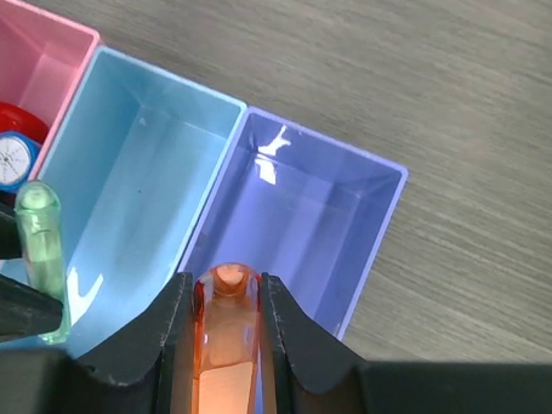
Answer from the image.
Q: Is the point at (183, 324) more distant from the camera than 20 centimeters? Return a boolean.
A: False
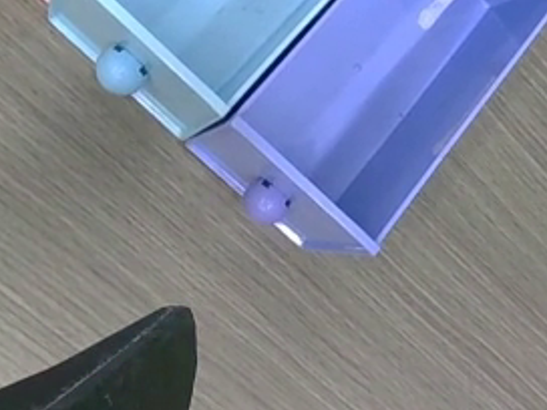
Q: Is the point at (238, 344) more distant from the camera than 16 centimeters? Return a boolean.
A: True
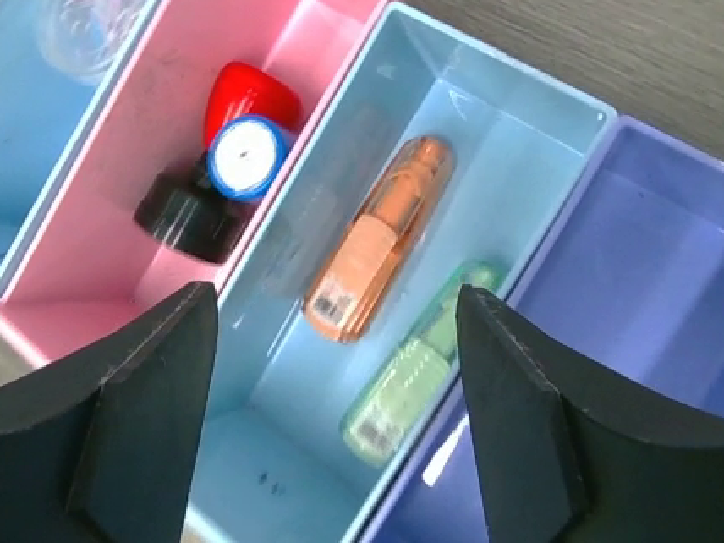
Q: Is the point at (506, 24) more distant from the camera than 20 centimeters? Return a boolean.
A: True
